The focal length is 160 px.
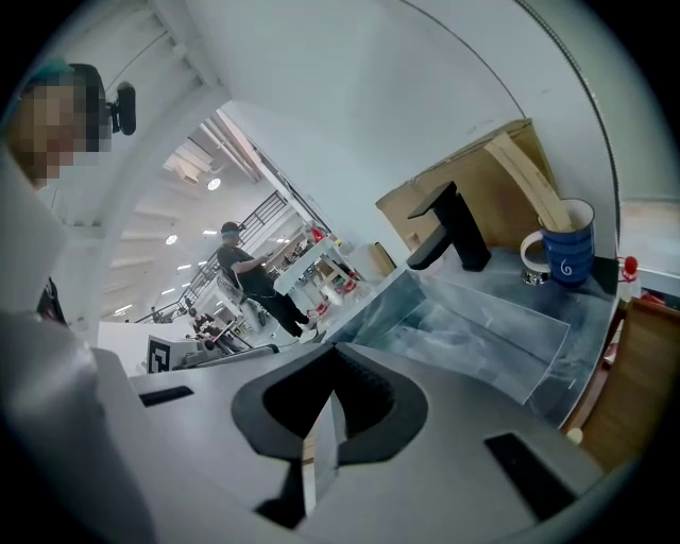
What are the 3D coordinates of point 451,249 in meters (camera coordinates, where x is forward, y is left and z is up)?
(0.361, -0.289, 0.045)

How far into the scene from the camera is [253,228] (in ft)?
19.54

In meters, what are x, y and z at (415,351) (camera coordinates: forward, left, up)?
(0.368, -0.203, -0.221)

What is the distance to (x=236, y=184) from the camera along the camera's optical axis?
498.3 cm

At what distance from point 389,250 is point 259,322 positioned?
62.60 inches

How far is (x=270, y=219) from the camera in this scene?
19.573ft

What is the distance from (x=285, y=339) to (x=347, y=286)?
75.01 inches

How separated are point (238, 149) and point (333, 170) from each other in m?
5.57

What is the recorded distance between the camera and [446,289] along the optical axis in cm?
33.2

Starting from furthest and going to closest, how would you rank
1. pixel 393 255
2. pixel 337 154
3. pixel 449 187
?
pixel 393 255
pixel 337 154
pixel 449 187

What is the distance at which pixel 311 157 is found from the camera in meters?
0.90

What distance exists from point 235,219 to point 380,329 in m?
6.80

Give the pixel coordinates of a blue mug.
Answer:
(565, 256)

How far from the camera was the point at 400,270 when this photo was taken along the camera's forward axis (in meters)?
0.50

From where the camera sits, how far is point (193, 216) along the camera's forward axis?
4.42 m

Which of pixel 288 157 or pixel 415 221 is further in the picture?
pixel 288 157

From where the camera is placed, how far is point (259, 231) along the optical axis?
5.99 m

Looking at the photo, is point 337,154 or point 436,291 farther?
point 337,154
